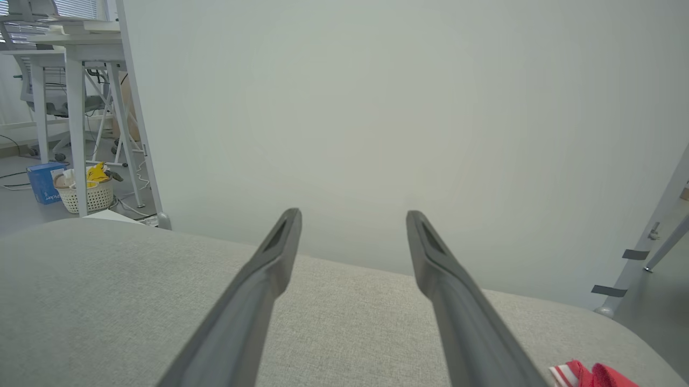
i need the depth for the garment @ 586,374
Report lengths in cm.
22.8 cm

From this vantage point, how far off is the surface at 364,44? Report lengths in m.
0.499 m

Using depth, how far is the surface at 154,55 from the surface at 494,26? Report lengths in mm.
751 mm

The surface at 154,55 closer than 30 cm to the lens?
no

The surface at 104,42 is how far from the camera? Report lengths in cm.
82.5 cm

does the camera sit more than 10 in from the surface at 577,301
yes

